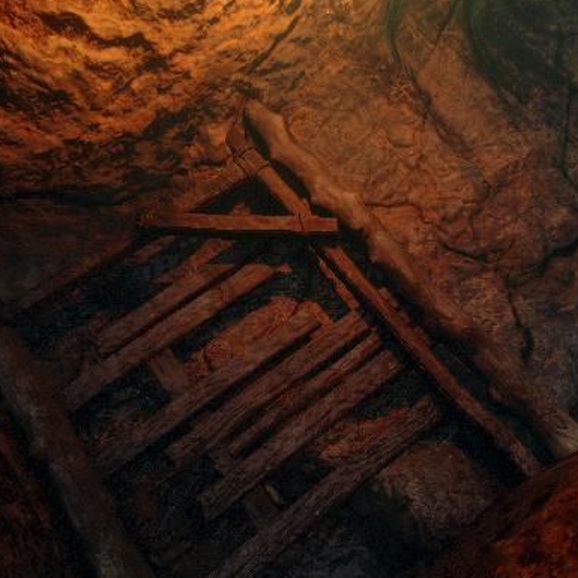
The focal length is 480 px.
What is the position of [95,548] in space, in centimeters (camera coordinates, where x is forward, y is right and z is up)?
(360, -149, -199)

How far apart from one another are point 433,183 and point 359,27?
72.9 inches

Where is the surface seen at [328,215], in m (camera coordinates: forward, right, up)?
(4.96, 0.39, 0.75)

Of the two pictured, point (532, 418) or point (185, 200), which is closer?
point (532, 418)

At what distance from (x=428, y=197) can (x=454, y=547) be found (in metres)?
3.63

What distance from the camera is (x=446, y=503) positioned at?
387cm

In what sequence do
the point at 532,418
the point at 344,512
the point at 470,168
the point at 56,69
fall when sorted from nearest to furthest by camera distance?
the point at 56,69 < the point at 532,418 < the point at 344,512 < the point at 470,168

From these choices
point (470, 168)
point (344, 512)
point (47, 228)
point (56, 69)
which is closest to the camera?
point (56, 69)

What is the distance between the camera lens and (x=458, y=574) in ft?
10.2

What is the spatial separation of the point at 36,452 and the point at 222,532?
5.91 ft

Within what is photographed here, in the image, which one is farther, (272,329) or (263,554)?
(272,329)

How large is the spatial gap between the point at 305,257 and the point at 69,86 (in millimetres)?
2724

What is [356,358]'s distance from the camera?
4461mm

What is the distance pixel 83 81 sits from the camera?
12.5 feet

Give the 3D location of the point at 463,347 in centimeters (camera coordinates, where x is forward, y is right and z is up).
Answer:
(423, 152, -52)

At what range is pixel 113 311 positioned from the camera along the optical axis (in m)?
5.26

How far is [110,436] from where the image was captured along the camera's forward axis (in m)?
4.48

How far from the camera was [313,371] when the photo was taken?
4598 mm

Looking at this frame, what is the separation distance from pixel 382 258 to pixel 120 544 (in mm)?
3286

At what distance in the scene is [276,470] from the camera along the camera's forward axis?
4395mm

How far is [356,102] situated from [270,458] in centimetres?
415

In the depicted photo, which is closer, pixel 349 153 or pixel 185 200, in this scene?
pixel 185 200

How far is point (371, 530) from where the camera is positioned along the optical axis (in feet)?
13.9
